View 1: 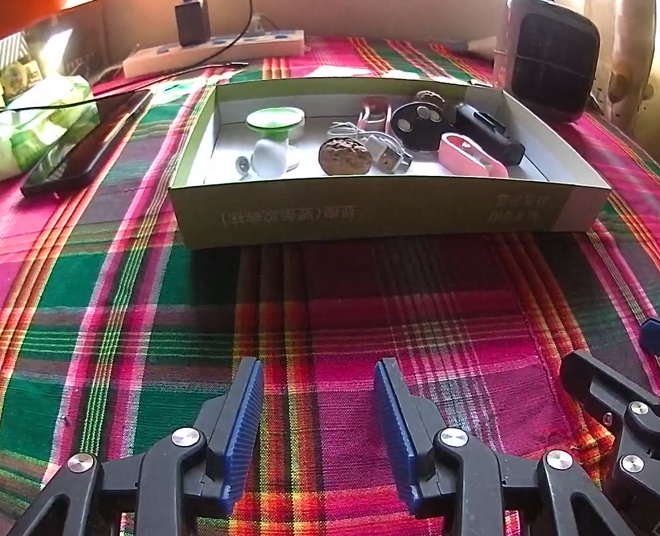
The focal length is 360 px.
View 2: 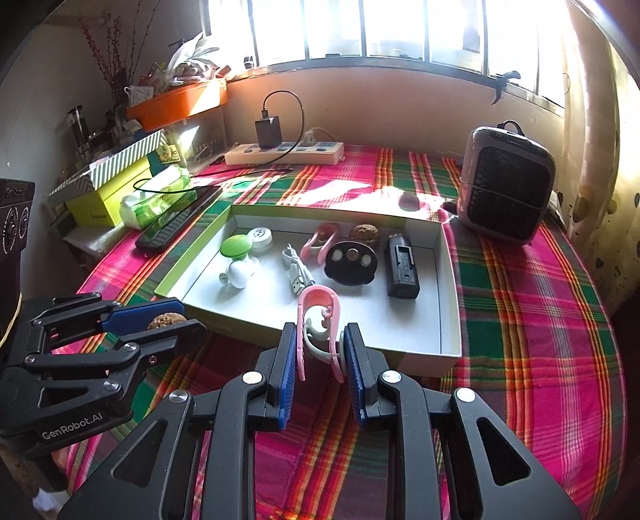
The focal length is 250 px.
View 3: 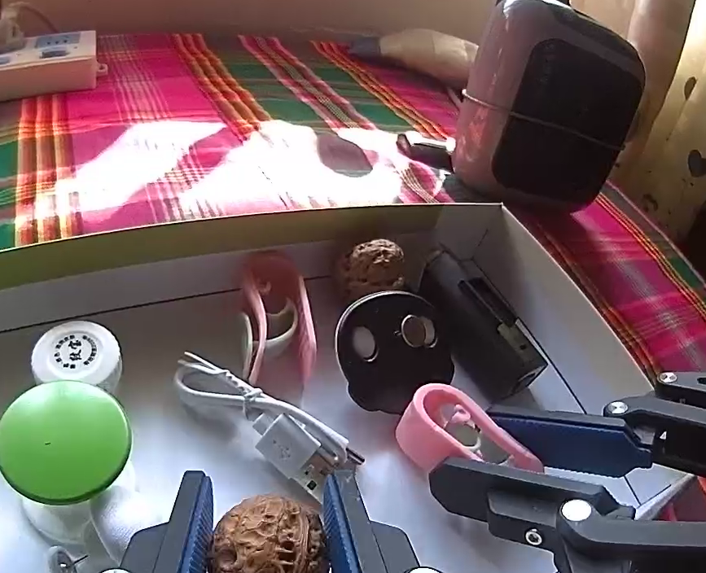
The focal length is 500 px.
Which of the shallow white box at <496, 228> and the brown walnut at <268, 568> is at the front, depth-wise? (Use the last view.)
The brown walnut.
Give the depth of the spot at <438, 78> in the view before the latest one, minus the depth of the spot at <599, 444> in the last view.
229 millimeters.
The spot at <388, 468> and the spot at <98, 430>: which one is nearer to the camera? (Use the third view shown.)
The spot at <98, 430>.
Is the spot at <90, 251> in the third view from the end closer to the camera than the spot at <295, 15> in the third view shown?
Yep.
